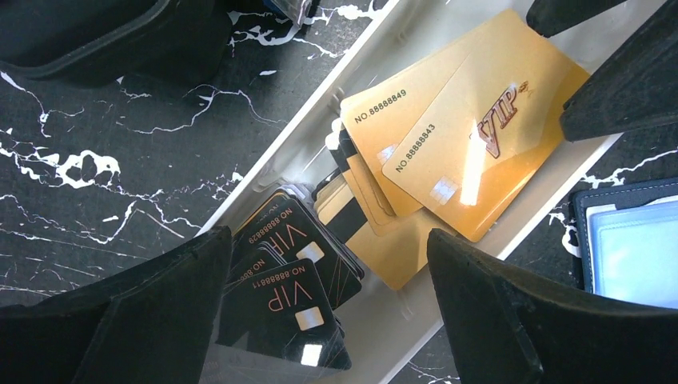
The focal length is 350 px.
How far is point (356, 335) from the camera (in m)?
0.166
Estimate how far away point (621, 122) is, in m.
0.103
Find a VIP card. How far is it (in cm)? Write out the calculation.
Location: (484, 138)
Edge pixels: (428, 209), (553, 45)
Apparent span = sqrt((553 - 428)^2 + (209 - 45)^2) = 206 px
Physical span ≈ 8.6 cm
Depth = focal length * physical span / apparent span = 350 * 8.6 / 206 = 14.6 cm
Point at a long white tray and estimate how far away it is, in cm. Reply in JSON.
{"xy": [392, 322], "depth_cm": 16.1}
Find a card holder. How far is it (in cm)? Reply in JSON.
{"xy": [624, 214], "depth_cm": 19.8}
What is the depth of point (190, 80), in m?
0.203
